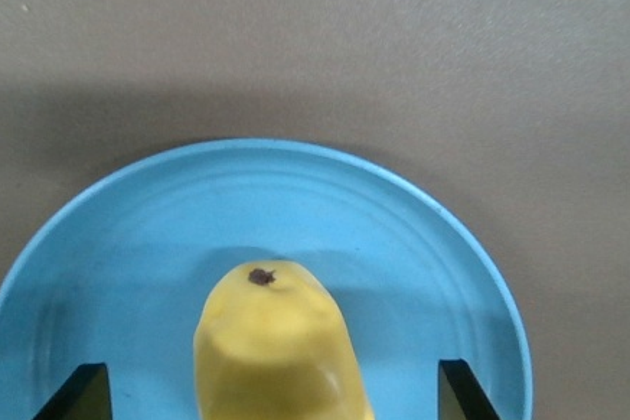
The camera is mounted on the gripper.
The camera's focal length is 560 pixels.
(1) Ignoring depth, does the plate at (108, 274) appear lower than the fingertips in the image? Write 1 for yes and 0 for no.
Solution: 0
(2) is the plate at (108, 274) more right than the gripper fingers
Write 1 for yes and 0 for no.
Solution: 0
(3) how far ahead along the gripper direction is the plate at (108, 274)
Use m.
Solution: 0.039 m
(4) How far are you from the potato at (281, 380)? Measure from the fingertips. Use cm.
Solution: 1.4 cm
